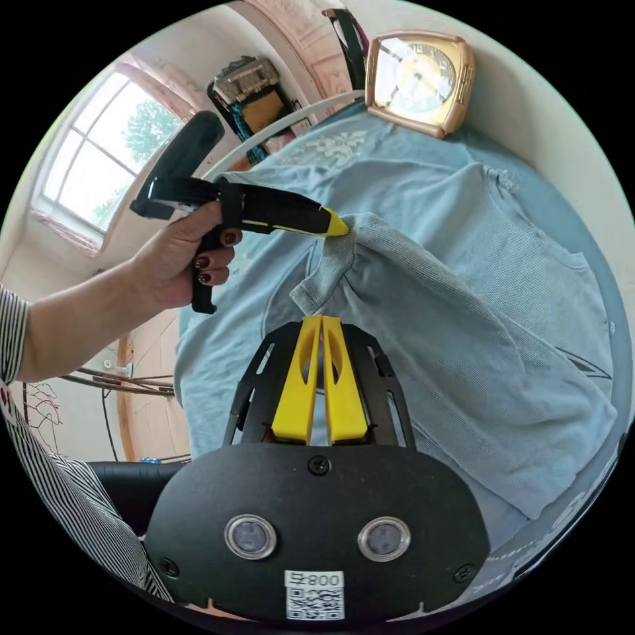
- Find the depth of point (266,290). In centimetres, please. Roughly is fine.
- 37 centimetres
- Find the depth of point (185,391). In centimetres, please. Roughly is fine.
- 39 centimetres
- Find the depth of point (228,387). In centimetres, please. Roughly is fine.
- 34 centimetres
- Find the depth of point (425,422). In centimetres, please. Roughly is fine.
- 20 centimetres
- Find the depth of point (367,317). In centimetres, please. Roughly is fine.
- 26 centimetres
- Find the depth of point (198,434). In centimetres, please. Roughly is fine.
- 33 centimetres
